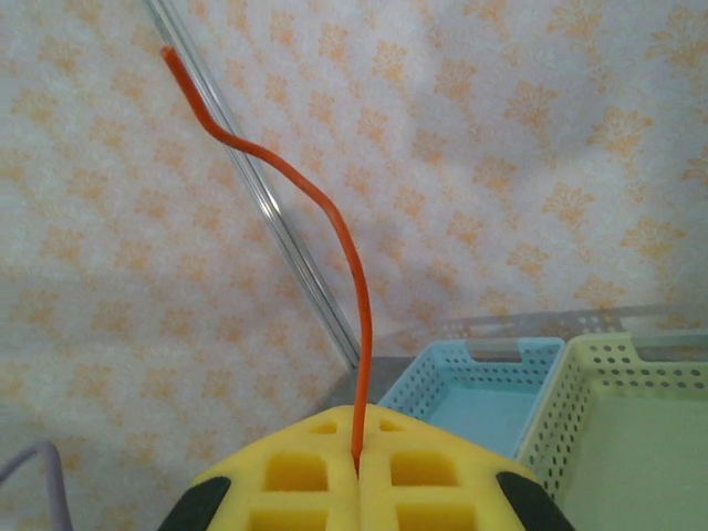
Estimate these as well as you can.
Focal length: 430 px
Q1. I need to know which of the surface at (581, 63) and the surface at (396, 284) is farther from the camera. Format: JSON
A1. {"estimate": "surface at (396, 284)"}

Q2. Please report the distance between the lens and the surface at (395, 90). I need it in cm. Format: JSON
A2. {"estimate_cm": 56.8}

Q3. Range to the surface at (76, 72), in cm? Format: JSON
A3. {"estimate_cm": 64.6}

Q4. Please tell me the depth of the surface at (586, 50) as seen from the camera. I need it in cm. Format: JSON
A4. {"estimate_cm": 42.1}

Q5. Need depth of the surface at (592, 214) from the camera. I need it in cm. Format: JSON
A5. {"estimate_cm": 49.4}

